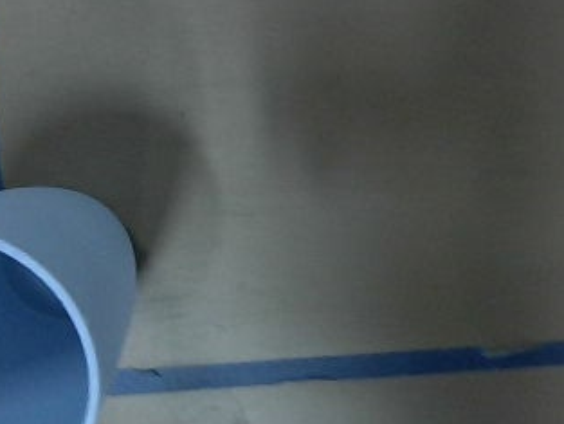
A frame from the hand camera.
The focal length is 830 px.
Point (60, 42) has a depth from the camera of 295 millimeters.
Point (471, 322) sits 312 millimeters from the camera.
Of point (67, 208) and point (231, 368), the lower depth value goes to point (67, 208).
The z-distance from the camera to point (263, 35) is 292 millimeters.
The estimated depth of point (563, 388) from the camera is 316 millimeters.
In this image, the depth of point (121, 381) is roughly 323 millimeters.
